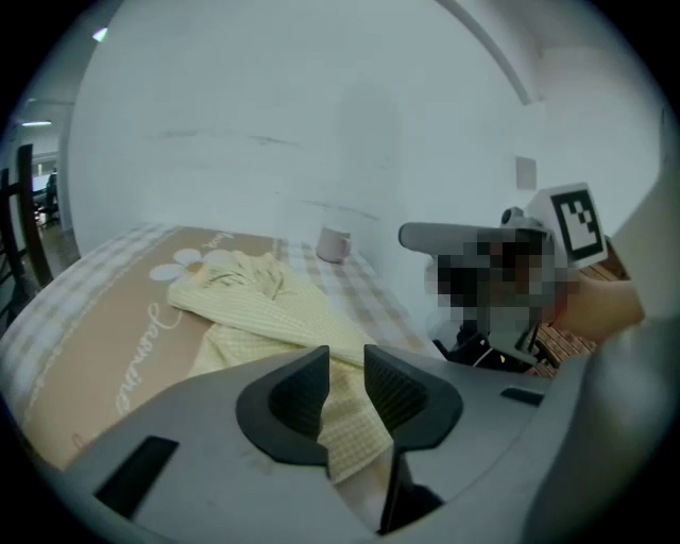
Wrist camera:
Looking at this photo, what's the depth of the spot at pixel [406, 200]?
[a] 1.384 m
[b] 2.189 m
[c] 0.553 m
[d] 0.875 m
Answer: [c]
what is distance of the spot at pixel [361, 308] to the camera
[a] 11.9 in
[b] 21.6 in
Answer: [a]
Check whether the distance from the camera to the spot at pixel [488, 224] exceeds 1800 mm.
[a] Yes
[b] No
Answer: [b]
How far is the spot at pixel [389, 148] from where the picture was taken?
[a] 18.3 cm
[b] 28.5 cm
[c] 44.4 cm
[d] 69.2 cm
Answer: [c]
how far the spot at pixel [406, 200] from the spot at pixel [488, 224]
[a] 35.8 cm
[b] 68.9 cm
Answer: [b]
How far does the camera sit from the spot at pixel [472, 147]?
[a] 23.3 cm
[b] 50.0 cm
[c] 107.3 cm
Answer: [b]
